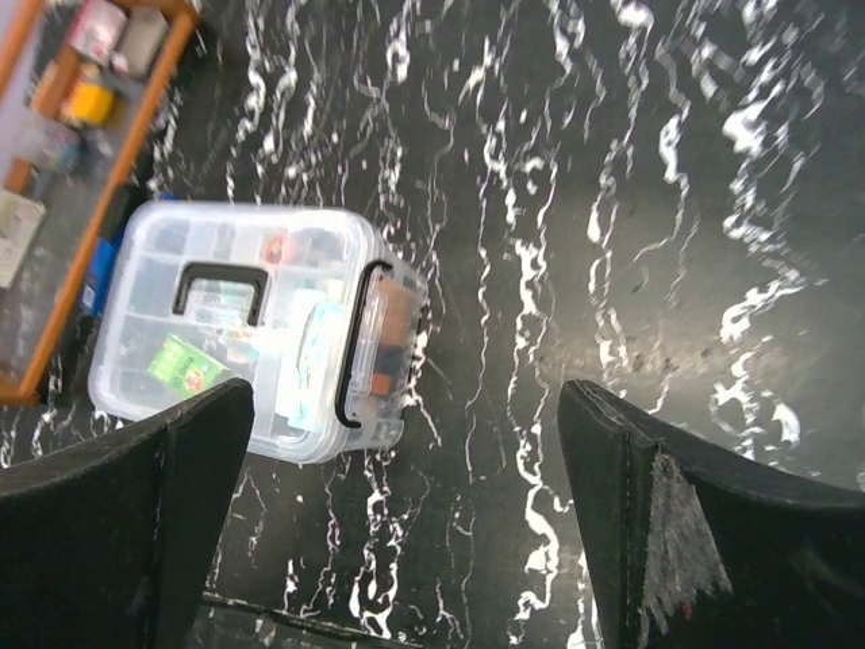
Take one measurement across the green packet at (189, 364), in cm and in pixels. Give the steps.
Real size: about 3.3 cm
Edges: (174, 389), (198, 351)
Size in the image = sqrt((198 - 174)^2 + (389 - 351)^2) = 45 px
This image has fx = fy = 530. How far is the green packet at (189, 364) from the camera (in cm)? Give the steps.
Distance = focal length * real size / size in the image = 530 * 3.3 / 45 = 38.9 cm
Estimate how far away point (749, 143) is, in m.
0.39
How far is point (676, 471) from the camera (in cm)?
8.1
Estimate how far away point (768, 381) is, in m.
0.36
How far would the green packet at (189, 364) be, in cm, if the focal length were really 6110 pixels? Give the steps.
Distance = focal length * real size / size in the image = 6110 * 3.3 / 45 = 448.1 cm
